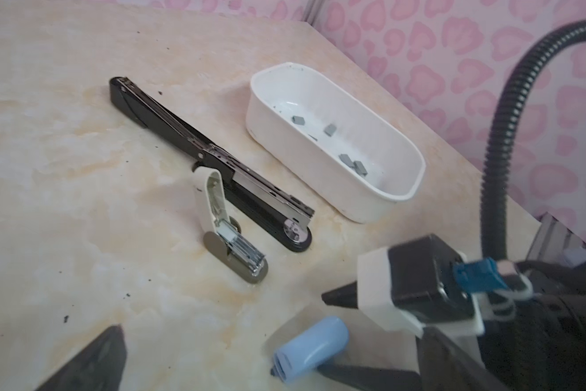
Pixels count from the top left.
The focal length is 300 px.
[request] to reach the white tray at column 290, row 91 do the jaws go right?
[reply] Yes.
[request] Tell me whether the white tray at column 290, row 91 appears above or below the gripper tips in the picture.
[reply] Above.
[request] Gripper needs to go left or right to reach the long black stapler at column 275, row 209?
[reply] Right.
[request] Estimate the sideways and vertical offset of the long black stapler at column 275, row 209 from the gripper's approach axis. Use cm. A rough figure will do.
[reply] 1cm to the right / 9cm down.
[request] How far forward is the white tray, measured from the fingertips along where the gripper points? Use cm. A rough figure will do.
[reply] Approximately 43cm.
